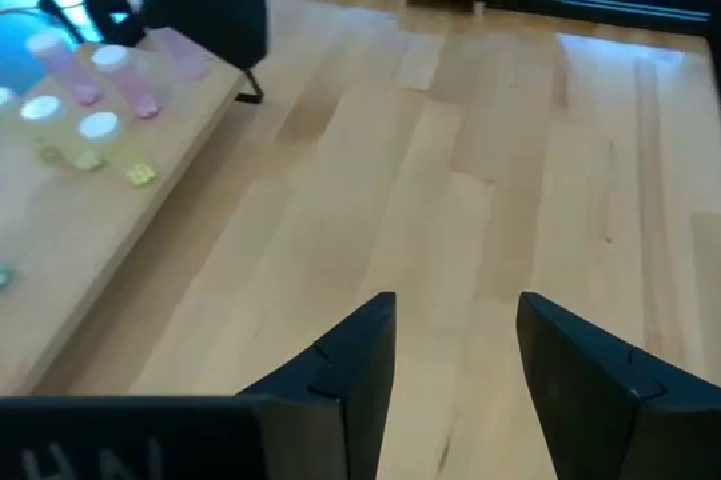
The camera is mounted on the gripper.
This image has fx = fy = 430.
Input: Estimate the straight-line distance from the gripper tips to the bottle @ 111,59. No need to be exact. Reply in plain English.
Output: Something like 0.40 meters.
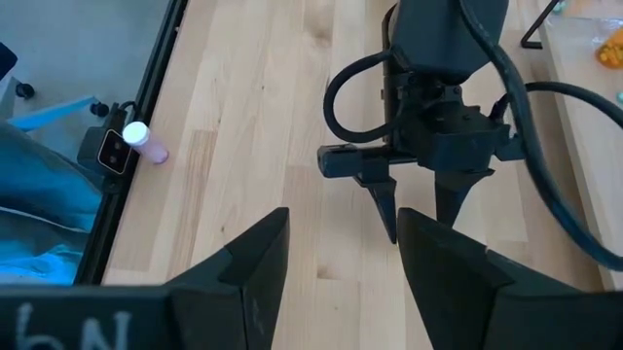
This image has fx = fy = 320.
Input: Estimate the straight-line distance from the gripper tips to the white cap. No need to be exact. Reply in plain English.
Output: Something like 0.31 meters.
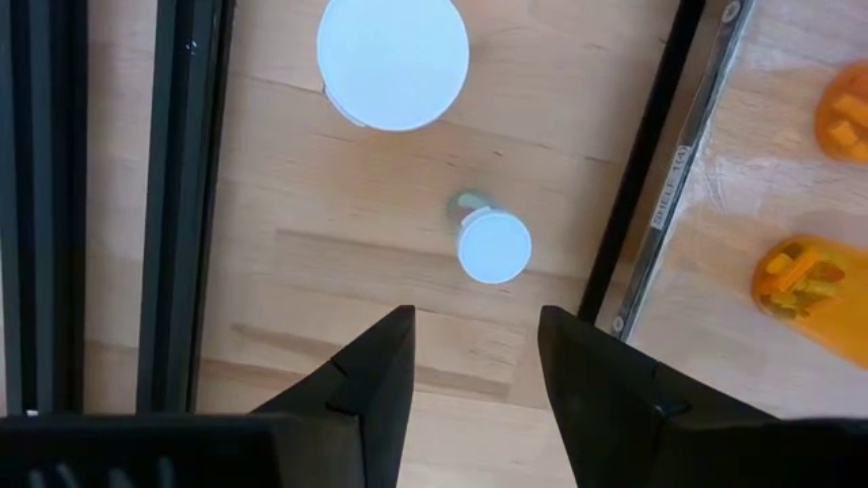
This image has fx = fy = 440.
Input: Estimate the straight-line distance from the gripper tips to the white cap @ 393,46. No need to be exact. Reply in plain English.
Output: Something like 0.08 meters.
